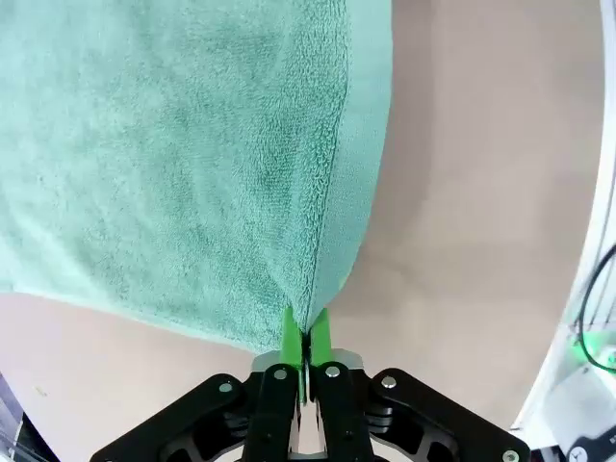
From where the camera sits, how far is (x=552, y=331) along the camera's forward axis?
0.186 metres

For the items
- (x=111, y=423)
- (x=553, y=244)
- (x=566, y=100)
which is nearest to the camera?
(x=566, y=100)

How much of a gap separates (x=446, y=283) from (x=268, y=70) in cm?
14.3

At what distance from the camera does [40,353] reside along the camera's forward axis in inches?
10.76

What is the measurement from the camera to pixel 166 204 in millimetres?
176

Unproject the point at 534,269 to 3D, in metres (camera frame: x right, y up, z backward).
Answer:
(0.132, -0.019, -0.173)

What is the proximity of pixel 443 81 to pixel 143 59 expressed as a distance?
148 mm

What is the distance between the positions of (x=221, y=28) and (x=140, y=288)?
15.6 centimetres

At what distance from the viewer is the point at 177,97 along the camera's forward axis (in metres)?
0.154

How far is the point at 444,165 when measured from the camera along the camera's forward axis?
161 mm

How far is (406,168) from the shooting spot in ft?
0.541

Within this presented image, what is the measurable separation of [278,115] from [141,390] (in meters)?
0.252

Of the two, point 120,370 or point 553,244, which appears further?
point 120,370

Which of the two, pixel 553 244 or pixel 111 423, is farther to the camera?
pixel 111 423

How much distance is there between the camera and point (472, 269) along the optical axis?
179 mm

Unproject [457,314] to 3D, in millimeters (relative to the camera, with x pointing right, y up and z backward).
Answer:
(89, -45, -190)

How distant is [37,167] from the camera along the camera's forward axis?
7.11 inches

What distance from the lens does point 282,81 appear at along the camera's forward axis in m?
0.140

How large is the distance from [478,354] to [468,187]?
0.364 feet

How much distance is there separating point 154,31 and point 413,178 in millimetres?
150

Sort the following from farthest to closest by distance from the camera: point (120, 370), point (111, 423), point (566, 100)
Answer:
point (111, 423)
point (120, 370)
point (566, 100)

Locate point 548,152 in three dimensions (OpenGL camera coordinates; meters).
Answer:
(0.126, 0.044, -0.149)

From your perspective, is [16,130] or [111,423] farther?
[111,423]
